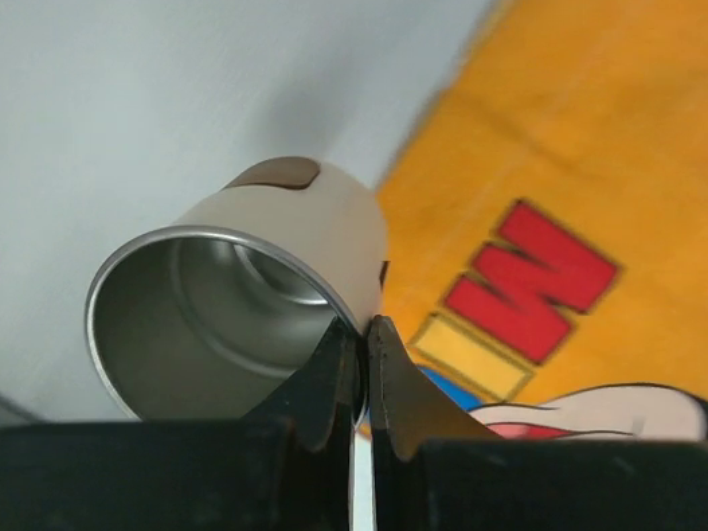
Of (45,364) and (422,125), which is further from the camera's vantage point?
(45,364)

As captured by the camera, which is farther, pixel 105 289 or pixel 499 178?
pixel 499 178

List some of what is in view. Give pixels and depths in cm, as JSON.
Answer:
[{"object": "cup", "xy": [293, 227], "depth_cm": 13.2}]

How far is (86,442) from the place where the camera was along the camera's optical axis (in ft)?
0.112

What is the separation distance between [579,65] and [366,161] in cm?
11.5

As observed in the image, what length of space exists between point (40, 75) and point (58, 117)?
2.2 centimetres

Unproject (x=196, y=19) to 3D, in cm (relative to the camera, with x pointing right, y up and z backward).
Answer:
(-7.8, 12.2, -25.8)

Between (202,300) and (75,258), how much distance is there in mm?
171

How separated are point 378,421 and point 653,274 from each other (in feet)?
0.865

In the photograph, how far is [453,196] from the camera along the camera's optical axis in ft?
0.915

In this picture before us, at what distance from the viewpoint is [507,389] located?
31.7 cm

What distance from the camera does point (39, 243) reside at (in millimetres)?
304

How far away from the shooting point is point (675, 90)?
9.96 inches

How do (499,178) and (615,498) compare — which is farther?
(499,178)

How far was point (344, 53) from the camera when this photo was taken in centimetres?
25.9

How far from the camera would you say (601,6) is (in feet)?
0.795

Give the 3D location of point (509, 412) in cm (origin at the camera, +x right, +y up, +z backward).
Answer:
(9.6, -9.0, -32.3)

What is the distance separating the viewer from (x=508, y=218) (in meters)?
0.281
